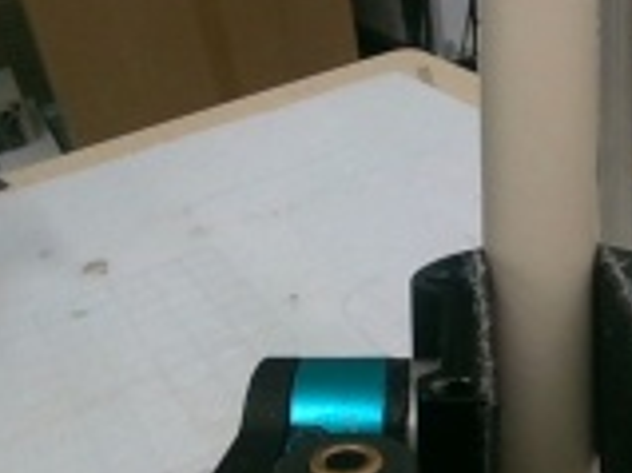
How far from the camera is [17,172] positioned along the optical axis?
0.817m

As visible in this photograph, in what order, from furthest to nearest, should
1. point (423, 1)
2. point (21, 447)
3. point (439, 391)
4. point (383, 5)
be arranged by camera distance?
point (383, 5)
point (423, 1)
point (21, 447)
point (439, 391)

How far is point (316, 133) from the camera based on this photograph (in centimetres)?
75.2

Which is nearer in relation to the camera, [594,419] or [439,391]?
[439,391]

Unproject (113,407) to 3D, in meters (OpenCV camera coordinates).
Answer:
(-0.105, 0.091, 0.473)

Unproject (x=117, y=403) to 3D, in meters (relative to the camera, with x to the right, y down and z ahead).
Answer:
(-0.104, 0.089, 0.477)

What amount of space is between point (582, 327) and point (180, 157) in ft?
2.201

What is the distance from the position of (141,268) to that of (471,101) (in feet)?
1.132

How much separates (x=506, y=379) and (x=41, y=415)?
0.416 m

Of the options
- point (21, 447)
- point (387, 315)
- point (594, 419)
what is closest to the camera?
point (594, 419)

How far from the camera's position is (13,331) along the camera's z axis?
56.0 cm

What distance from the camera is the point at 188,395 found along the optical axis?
46.9 cm

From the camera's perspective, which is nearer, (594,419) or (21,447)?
(594,419)

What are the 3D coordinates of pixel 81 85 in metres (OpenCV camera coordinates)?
(-0.544, -0.355, 2.187)

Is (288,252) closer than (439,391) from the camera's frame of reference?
No

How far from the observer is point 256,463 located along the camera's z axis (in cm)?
8.0

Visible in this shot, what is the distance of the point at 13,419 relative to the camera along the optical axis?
48.2cm

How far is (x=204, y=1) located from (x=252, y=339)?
5.811 feet

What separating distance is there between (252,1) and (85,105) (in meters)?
0.472

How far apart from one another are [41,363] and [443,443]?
48.3 cm

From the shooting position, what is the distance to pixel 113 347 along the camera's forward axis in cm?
52.3

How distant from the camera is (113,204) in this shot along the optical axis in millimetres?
700

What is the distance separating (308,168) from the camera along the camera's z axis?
691 millimetres
